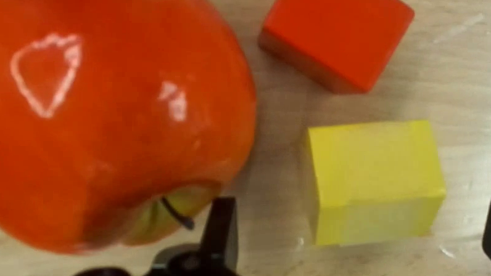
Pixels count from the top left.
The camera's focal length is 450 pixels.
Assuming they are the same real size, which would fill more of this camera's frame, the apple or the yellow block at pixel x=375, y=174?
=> the apple
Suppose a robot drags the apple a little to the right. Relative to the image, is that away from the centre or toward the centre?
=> toward the centre
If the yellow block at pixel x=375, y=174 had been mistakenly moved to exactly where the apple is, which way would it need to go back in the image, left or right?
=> right
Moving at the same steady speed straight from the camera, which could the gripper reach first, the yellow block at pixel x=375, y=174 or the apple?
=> the apple
